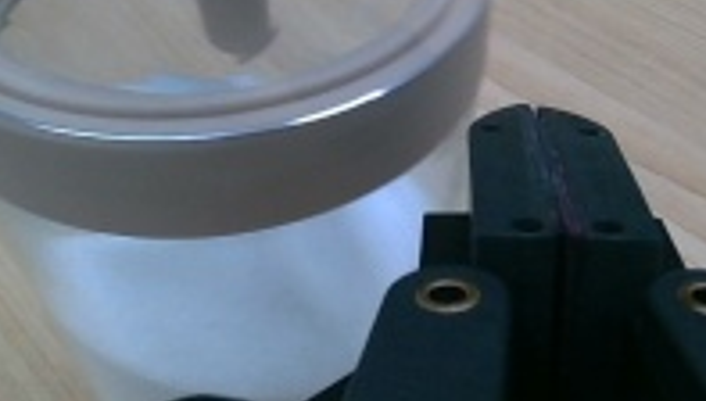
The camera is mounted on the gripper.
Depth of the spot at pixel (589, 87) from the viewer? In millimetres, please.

The camera is 223 millimetres from the spot at pixel (589, 87).

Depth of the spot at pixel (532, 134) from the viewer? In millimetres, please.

The camera is 104 millimetres from the spot at pixel (532, 134).

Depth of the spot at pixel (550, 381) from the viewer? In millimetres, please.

The camera is 83 millimetres from the spot at pixel (550, 381).

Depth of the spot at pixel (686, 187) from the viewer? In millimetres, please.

The camera is 196 millimetres from the spot at pixel (686, 187).

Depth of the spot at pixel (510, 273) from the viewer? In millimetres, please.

The camera is 80 millimetres from the spot at pixel (510, 273).

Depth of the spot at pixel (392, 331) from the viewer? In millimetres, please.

The camera is 70 millimetres from the spot at pixel (392, 331).

